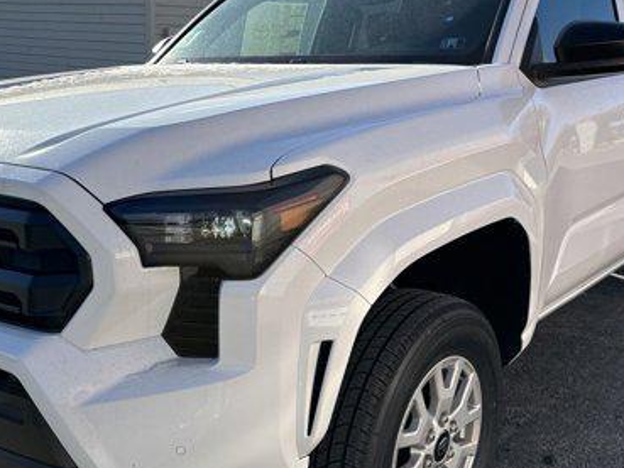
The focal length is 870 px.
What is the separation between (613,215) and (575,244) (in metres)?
0.42

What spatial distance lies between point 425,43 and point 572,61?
0.52 meters

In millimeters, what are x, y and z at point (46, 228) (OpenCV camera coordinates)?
(-577, -11, 1887)

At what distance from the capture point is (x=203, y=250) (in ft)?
6.21

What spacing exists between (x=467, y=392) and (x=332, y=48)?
1.49 metres

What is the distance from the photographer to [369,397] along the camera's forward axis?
2.20 meters

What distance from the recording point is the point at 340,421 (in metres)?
2.20

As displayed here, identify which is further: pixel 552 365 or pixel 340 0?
pixel 552 365

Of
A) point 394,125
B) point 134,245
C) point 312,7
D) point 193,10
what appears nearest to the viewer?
point 134,245

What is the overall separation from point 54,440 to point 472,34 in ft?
6.64

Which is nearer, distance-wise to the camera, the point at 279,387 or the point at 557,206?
the point at 279,387

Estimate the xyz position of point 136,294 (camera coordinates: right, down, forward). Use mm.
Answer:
(-379, 131, 1869)

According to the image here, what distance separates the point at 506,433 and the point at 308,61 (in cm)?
172

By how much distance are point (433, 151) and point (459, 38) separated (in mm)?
848

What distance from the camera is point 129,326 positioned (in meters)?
1.89

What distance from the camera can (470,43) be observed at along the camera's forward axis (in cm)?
305

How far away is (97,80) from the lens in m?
3.09

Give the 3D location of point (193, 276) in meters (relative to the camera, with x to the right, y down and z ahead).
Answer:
(-0.26, 0.09, 1.91)

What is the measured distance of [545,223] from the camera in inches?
119

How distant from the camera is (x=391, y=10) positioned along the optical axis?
342cm

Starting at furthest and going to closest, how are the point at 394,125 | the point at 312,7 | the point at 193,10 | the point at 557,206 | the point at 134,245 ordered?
the point at 193,10, the point at 312,7, the point at 557,206, the point at 394,125, the point at 134,245

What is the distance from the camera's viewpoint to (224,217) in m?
1.90

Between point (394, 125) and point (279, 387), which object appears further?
point (394, 125)
